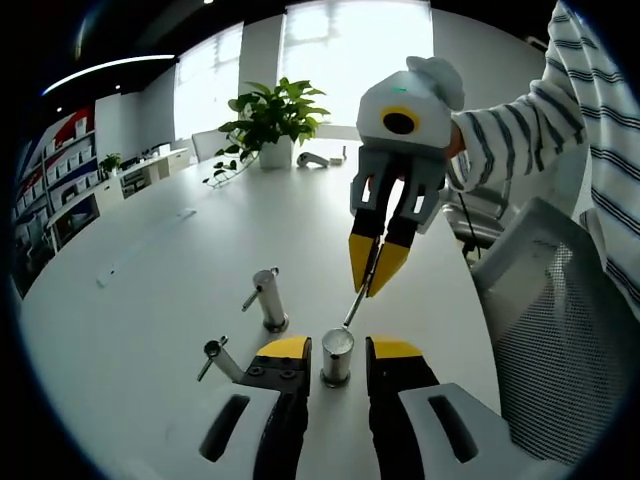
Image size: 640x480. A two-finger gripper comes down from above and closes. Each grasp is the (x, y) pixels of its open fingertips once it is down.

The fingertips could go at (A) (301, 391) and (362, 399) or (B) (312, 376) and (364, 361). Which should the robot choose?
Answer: B

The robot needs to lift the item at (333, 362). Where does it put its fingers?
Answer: [[308, 356], [364, 362]]

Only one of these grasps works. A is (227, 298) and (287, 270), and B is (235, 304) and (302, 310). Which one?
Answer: B

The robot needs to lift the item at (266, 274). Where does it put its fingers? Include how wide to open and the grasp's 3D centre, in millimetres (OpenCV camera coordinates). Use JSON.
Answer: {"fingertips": [[238, 300], [302, 296]], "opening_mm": 62, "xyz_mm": [-60, 51, 185]}

